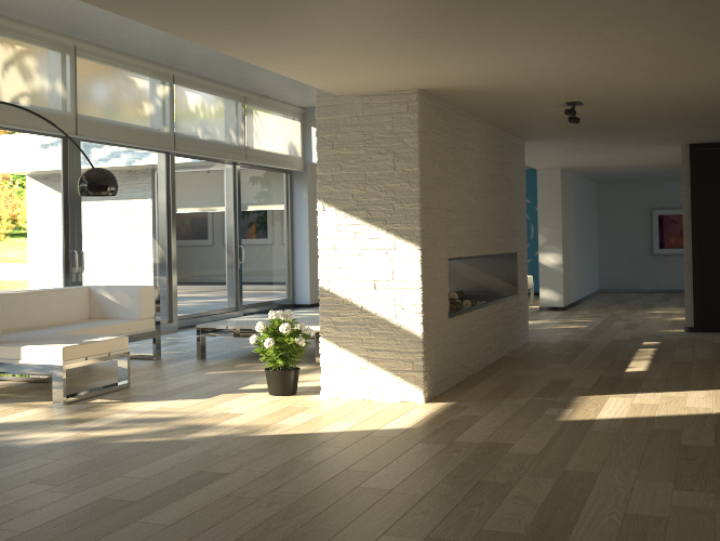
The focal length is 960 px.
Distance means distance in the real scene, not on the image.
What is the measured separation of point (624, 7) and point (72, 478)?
307 cm

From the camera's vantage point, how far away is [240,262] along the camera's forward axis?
12774 mm

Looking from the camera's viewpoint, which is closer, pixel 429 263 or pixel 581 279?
pixel 429 263

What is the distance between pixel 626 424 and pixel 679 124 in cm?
392

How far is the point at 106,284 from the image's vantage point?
32.1ft

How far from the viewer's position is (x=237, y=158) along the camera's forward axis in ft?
40.9

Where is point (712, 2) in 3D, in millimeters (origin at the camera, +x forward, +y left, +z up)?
(3962, -1425, 1086)

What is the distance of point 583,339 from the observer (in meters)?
9.71

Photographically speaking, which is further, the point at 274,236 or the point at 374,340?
the point at 274,236

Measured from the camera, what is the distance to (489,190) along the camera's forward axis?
7.88 meters

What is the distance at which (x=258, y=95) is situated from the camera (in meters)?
13.0

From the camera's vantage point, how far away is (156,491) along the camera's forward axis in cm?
394

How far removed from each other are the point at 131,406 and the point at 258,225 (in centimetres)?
780

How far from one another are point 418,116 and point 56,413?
2876 mm

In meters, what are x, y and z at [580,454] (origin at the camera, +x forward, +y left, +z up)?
(4.60, -1.02, -0.86)

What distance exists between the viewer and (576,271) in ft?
48.4

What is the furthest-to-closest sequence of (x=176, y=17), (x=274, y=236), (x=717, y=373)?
(x=274, y=236) → (x=717, y=373) → (x=176, y=17)

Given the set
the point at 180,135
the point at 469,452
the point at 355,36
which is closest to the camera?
the point at 355,36

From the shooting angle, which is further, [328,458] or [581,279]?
[581,279]

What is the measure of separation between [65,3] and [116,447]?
4.52 metres

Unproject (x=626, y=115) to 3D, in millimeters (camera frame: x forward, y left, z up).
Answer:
(7611, -2069, 1213)

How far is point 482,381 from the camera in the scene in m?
6.94

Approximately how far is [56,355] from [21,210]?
2.92 meters
